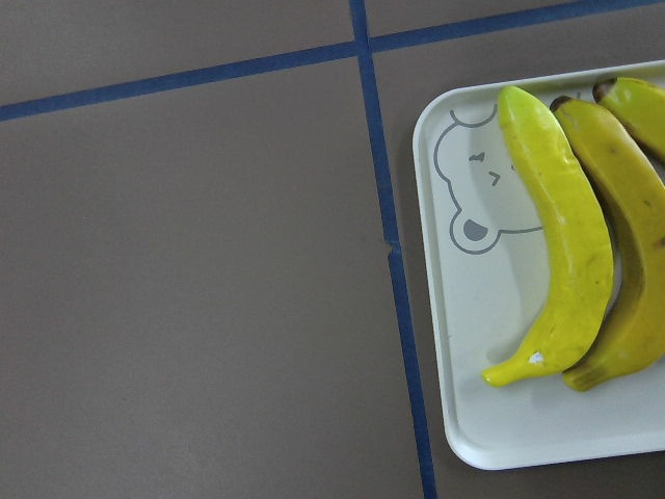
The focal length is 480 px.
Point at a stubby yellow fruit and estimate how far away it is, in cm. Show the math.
Pixel: (564, 330)
Edges: (545, 374), (559, 125)
Apparent size = √((559 − 545)² + (374 − 125)²) = 249 px
Real size ≈ 16.2 cm
Distance = focal length × real size ÷ apparent size = 480 × 16.2 ÷ 249 = 31.2 cm
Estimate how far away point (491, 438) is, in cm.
35.3
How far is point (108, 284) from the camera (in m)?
0.35
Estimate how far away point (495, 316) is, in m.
0.34
